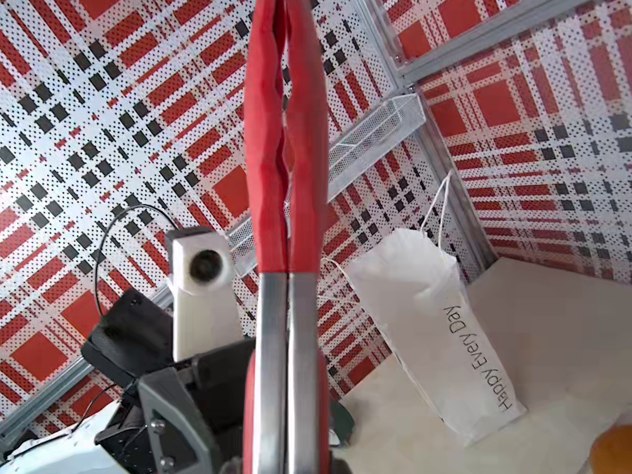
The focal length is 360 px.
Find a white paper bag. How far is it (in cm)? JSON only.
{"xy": [424, 310], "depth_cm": 47.0}
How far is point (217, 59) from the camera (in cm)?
63.3
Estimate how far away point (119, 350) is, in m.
0.283
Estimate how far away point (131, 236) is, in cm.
65.2
